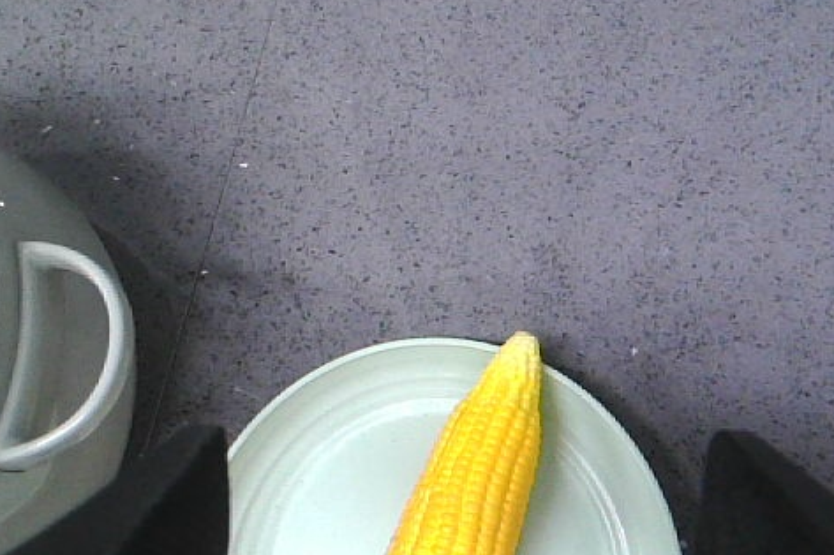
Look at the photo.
### Advance the TCP 9.1 cm along its approach direction: would it remain short of the white plate located at (325, 467)? True or false?
True.

### Where does the white plate located at (325, 467) sit laterally compared with the fingertips?
Left by 6.0 cm.

